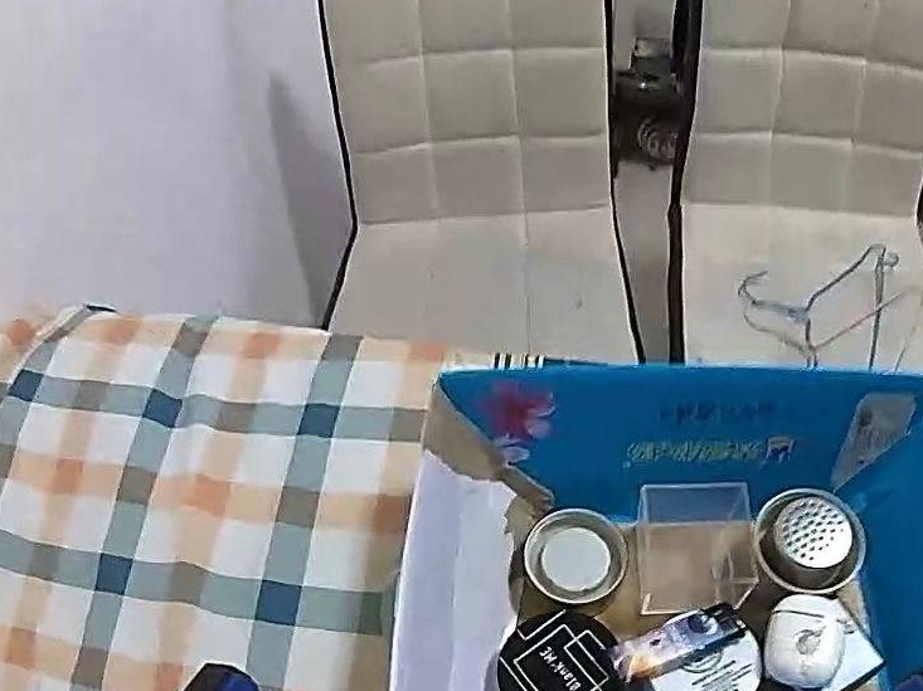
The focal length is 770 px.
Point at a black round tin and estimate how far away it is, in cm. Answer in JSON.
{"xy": [554, 676], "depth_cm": 41.7}
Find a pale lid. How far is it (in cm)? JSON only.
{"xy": [568, 553], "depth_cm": 46.5}
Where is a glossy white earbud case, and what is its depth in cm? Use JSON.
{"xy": [806, 638], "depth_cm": 40.1}
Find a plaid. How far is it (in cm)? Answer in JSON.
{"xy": [127, 495], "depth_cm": 50.8}
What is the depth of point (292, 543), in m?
0.496
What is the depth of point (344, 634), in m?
0.463
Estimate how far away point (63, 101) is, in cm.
60.4
